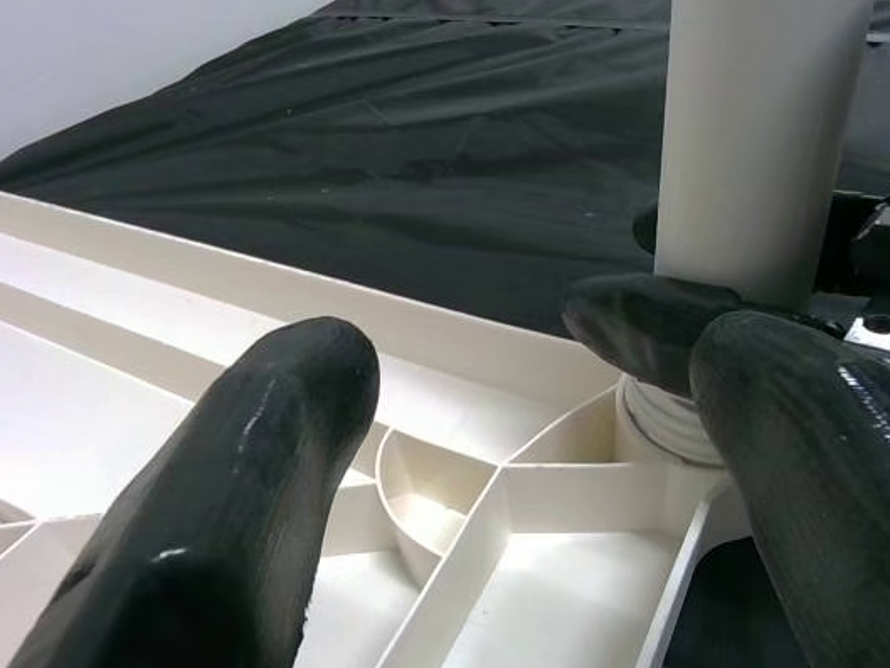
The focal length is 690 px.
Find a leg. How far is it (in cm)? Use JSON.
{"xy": [764, 95], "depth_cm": 12.2}
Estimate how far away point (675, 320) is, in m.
0.133
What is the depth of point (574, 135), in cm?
33.7
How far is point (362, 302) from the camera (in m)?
0.219
